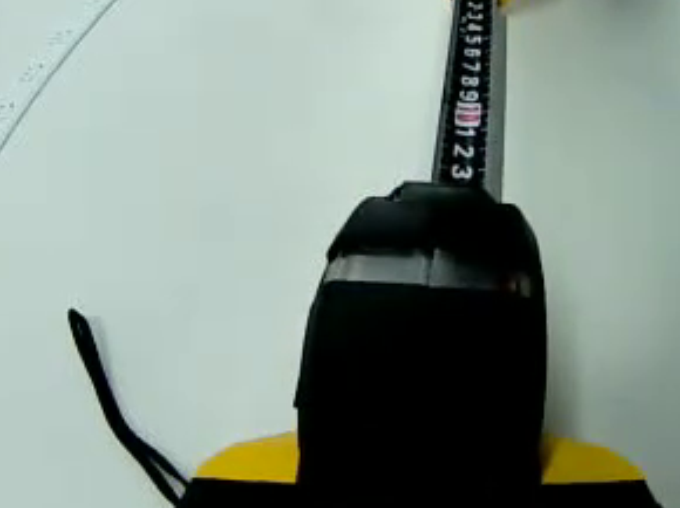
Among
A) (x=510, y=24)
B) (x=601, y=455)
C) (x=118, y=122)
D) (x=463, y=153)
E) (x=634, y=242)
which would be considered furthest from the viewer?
(x=118, y=122)

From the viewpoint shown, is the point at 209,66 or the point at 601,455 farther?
the point at 209,66

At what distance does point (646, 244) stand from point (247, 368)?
0.160 metres

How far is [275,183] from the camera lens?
22.2 cm

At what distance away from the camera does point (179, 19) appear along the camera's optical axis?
327 mm

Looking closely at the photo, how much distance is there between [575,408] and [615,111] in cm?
14.4

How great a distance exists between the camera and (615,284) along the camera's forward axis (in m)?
0.163

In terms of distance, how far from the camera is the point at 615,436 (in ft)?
0.451

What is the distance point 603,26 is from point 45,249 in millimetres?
337

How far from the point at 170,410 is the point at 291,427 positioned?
50 mm

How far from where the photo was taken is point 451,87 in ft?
0.725

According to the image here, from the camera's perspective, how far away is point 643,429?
135 millimetres

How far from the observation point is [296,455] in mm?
102

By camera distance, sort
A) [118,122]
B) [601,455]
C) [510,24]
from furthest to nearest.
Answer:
[118,122]
[510,24]
[601,455]

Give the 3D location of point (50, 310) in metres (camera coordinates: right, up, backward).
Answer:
(-0.145, -0.029, -0.216)

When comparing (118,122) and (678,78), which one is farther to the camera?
(118,122)

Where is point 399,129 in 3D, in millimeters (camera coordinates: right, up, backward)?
(27, 57, -223)

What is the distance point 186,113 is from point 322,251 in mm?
129

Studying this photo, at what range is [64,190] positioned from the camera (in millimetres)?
257

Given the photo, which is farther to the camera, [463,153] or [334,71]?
[334,71]

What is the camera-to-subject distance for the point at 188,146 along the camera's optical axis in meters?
0.249

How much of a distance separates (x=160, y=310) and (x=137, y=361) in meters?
0.024

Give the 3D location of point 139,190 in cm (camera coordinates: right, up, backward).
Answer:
(-10.4, 3.1, -24.1)
